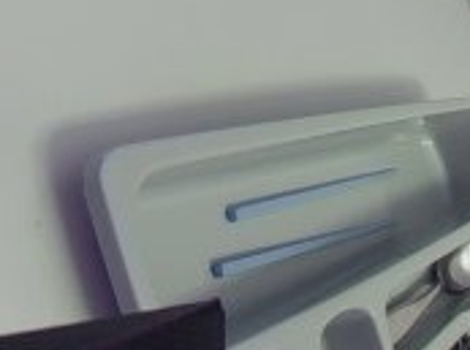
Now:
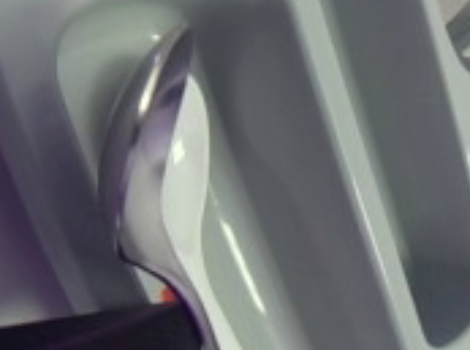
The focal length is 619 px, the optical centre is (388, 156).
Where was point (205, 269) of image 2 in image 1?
out of view
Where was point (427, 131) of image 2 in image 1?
out of view
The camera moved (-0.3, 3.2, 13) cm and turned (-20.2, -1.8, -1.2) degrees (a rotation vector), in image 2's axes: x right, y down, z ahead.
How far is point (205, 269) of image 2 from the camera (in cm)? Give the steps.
Match in image 1: out of view, so can't triangulate
Estimated depth ~ 15.3 cm
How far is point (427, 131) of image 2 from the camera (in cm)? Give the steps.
Match in image 1: out of view, so can't triangulate
Estimated depth ~ 18.9 cm
